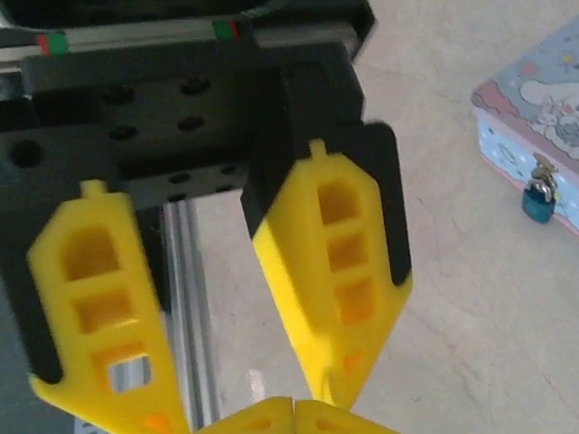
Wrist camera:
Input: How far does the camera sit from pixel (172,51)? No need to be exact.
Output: I'd estimate 110 millimeters.
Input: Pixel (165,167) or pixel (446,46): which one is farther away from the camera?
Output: Pixel (446,46), I'd say.
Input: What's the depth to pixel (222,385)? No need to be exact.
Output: 422 millimeters, roughly.
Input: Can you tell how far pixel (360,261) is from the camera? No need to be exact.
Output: Around 119 millimeters.
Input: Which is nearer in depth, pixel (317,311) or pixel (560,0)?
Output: Pixel (317,311).
